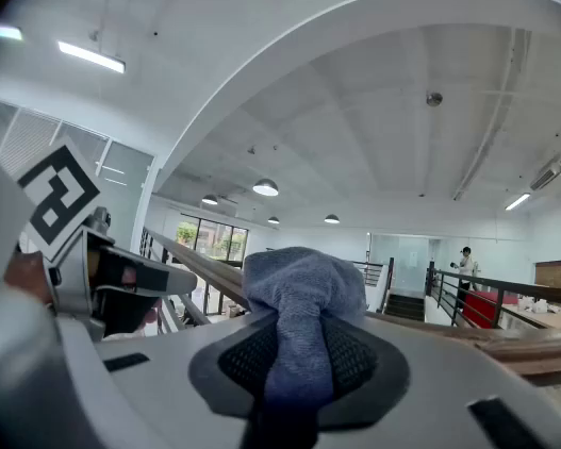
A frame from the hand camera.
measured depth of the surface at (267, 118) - 311 centimeters
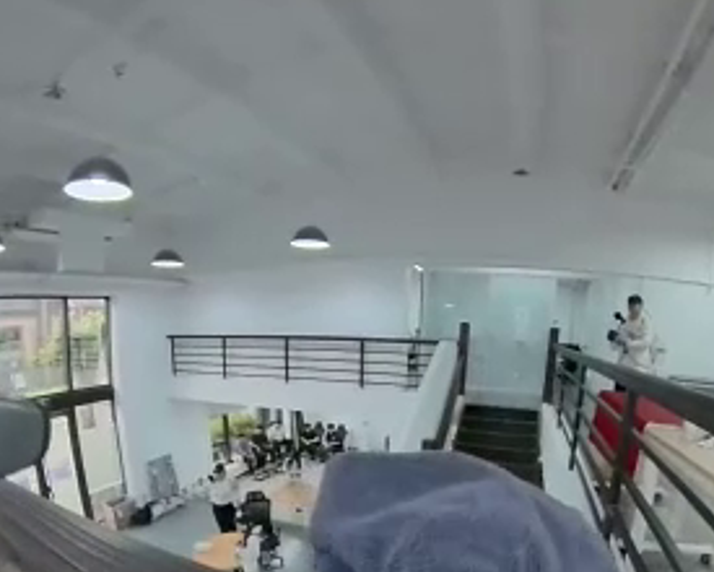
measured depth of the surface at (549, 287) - 732 centimeters
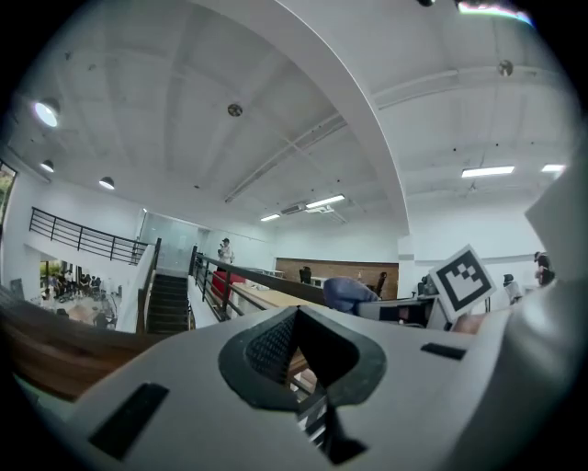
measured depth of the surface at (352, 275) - 443 centimeters
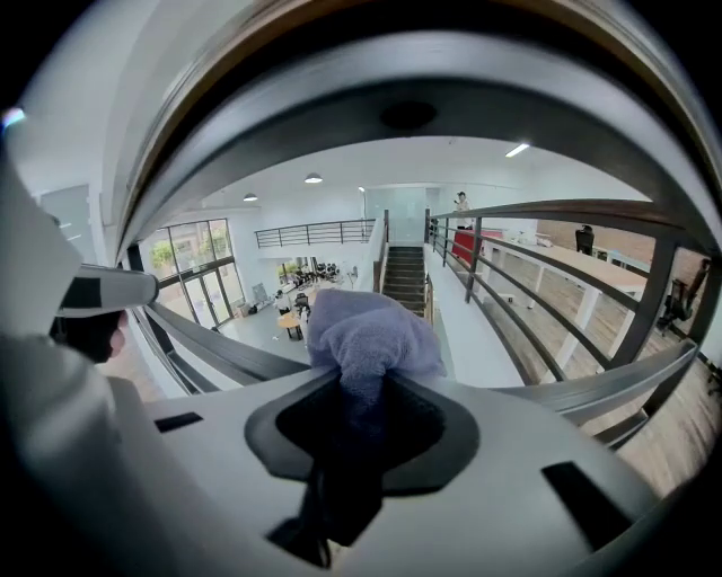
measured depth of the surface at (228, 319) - 658 centimeters
